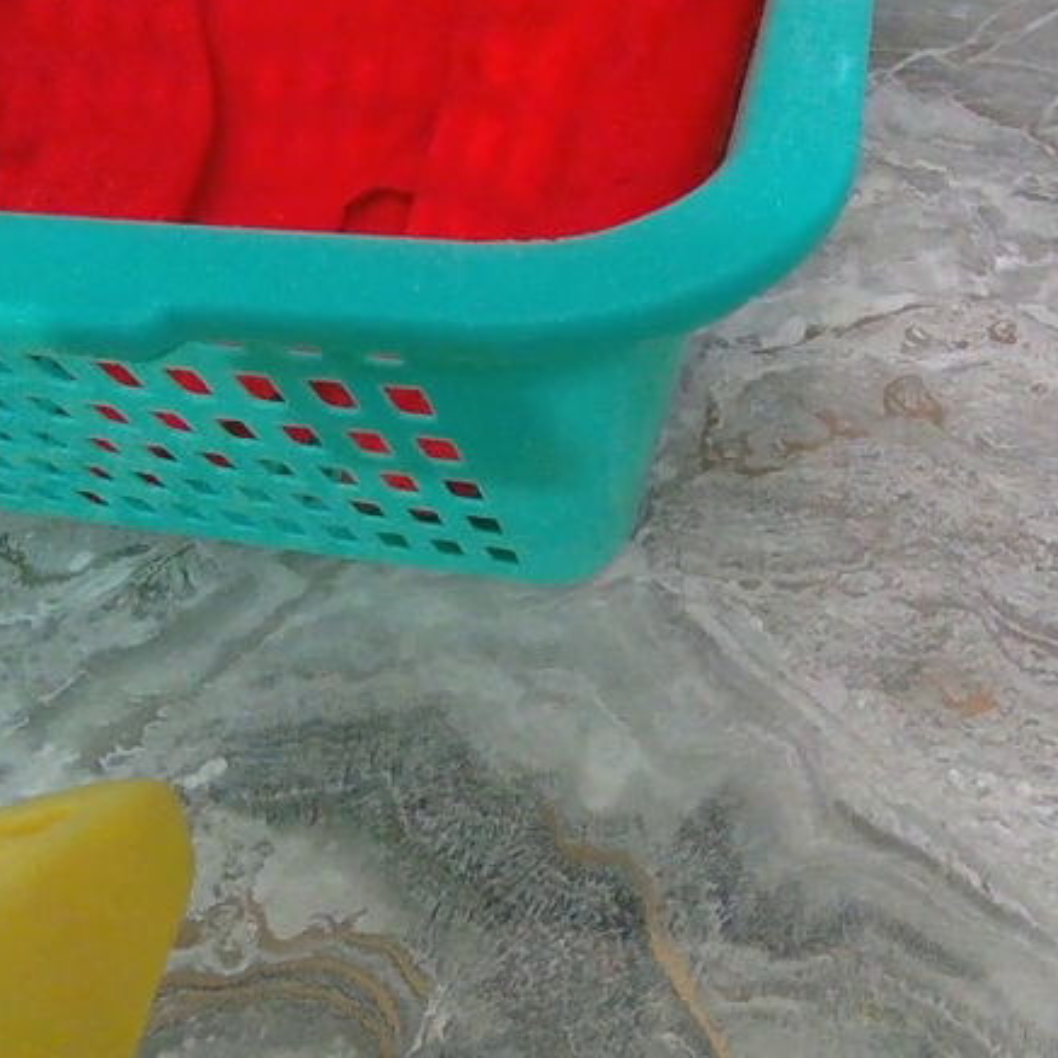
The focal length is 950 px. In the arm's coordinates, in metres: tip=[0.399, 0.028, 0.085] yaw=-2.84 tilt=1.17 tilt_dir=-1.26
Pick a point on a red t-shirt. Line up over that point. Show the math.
Red t-shirt: at (342, 42)
Where the gripper would land: (674, 1004)
Error right in the image ≈ -0.074 m
Error up in the image ≈ 0.195 m
Image right, in the arm's axes = (cos(yaw), sin(yaw)) = (cos(-2.84), sin(-2.84)) = (-0.955, -0.297)
Image up, in the arm's axes = (-sin(yaw), cos(yaw)) = (0.297, -0.955)
Move = error right × image right + error up × image up = -0.074 × (-0.955, -0.297) + 0.195 × (0.297, -0.955) = (0.129, -0.164) m
Target = tip + move = (0.399, 0.028) + (0.129, -0.164) = (0.528, -0.136) m
Length of the move = √(0.129² + (-0.164)²) = 0.209 m
Lined up before moving (within 0.02 m)? 0.209 ≥ 0.02, so no
